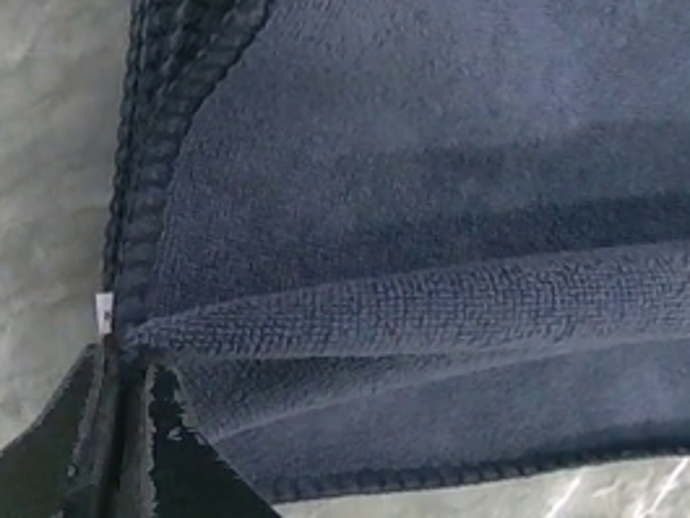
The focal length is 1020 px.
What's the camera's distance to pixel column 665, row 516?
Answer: I'd estimate 281 mm.
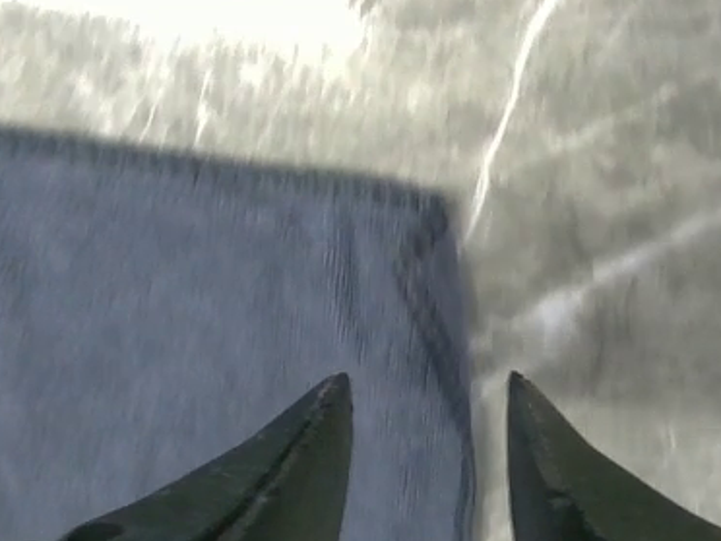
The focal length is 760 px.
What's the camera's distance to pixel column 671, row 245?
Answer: I'd estimate 162 mm.
